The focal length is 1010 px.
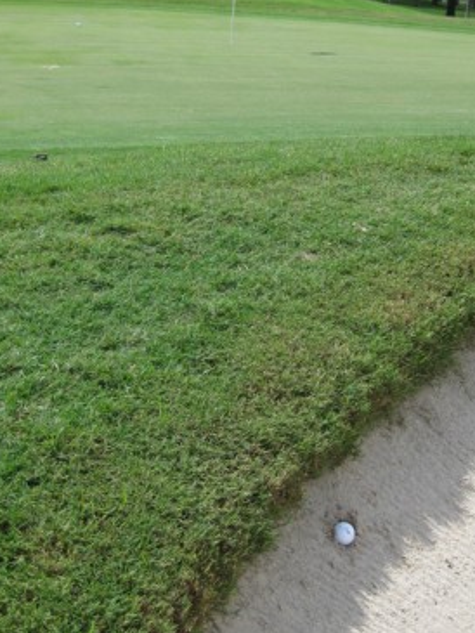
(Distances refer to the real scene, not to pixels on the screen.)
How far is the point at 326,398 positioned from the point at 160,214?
1.86 metres

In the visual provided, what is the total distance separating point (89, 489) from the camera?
454 centimetres

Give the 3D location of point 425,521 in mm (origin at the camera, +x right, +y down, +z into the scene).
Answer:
(998, 1084, 5405)

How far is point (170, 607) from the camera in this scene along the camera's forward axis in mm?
4249

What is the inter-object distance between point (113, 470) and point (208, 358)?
0.96m

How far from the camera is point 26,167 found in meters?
6.99

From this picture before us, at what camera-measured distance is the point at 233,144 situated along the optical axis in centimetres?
807

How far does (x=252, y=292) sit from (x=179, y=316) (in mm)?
542

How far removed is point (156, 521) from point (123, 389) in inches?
31.9

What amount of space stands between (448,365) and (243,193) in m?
1.89

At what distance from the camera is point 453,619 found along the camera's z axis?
198 inches

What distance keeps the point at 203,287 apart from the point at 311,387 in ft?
3.14

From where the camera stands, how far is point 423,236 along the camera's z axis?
685cm

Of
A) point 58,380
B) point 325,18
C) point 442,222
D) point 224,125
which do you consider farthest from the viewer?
point 325,18

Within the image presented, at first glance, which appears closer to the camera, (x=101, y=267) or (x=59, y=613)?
(x=59, y=613)

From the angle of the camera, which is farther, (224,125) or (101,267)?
(224,125)

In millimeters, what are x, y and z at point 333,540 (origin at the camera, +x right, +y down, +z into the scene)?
(480, 1113, 5098)

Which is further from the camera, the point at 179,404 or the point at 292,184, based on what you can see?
the point at 292,184

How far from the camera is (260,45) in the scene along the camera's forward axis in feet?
56.2

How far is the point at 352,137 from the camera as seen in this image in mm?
8732

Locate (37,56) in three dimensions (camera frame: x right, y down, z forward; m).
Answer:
(-2.29, -2.97, 11.54)

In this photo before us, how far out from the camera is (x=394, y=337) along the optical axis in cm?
586

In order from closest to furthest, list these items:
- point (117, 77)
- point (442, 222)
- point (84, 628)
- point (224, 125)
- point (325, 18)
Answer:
point (84, 628), point (442, 222), point (224, 125), point (117, 77), point (325, 18)
